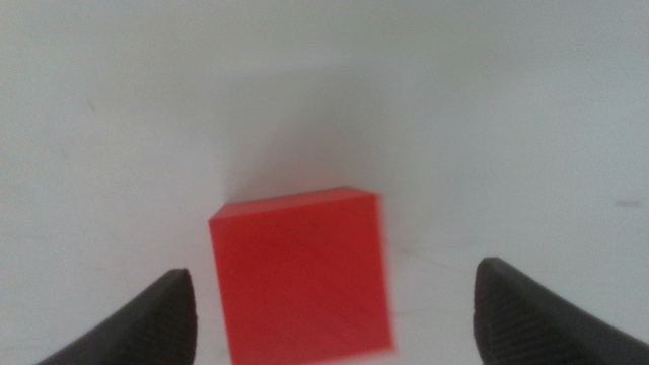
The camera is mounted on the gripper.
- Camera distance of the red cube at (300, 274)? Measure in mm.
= 144
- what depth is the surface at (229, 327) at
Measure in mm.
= 143
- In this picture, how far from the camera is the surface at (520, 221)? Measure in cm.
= 18.9
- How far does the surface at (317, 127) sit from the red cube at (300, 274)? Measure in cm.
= 6.1
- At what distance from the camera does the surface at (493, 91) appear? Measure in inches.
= 7.2
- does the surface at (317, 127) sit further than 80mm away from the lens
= yep
